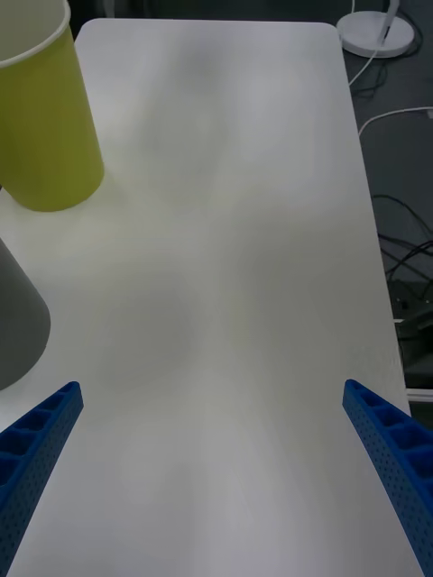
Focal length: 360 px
Prompt: Could you tell me how far apart point column 129, row 38 and point column 398, row 77 really are?
Response: 178.6 centimeters.

Prompt: Estimate the distance between the camera and point column 129, row 38.
Response: 81.1 centimeters.

Prompt: In this picture, how far from the camera is point column 247, row 70?
Response: 73.8 centimeters.

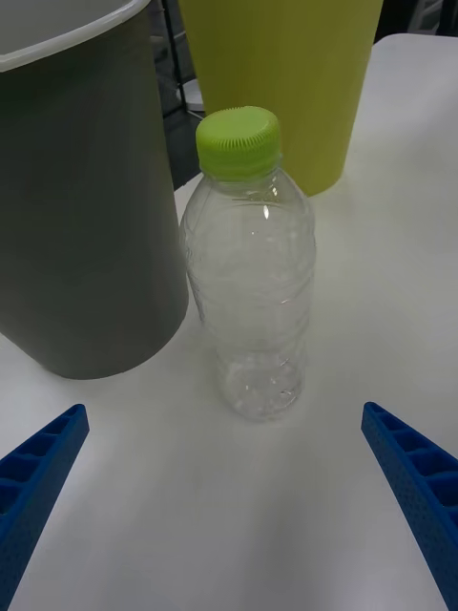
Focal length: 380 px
Prompt: Could you tell me how far apart point column 364, row 452 and point column 94, row 503 really are?
Response: 18.6 centimeters.

Prompt: Estimate the distance between the camera and point column 232, row 278.
Response: 16.0 centimeters.

Prompt: In this picture, how far from the camera is point column 291, row 118?
Response: 35.8 centimeters.

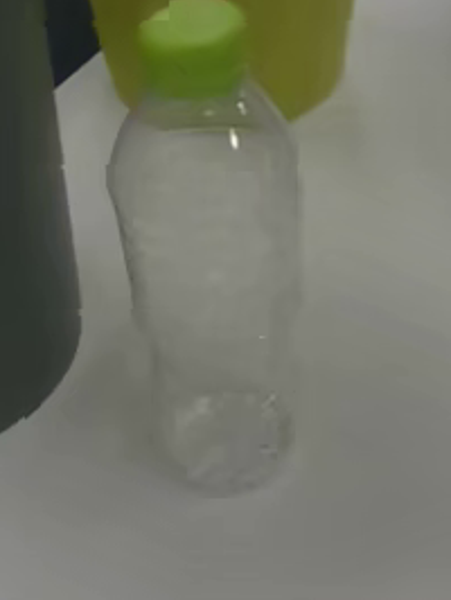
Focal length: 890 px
Prompt: Could you tell me how far apart point column 34, row 386 and point column 107, row 343 really are?
Response: 5.0 centimeters.

Prompt: Estimate the distance between the camera and point column 3, row 382.
Response: 40.6 centimeters.

Prompt: In this picture, how far from the camera is point column 165, row 48?
Response: 25.9 centimeters.

